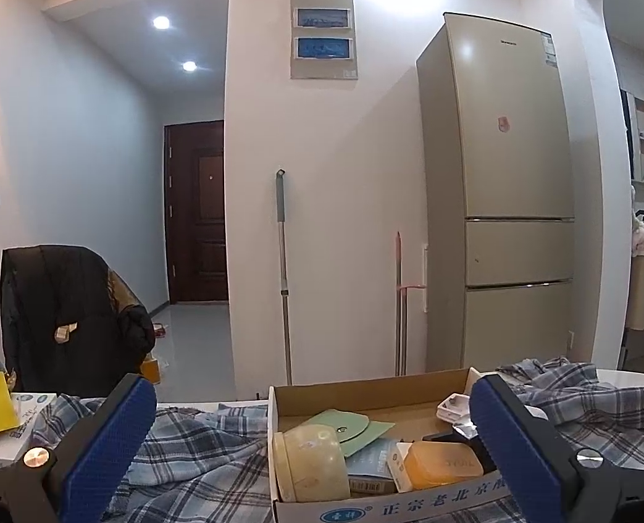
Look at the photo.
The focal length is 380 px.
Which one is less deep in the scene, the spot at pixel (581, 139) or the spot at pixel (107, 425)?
The spot at pixel (107, 425).
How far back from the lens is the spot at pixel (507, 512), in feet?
About 0.7 feet.
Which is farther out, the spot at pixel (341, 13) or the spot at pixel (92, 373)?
The spot at pixel (341, 13).
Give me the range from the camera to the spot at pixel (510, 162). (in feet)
About 4.1 feet.
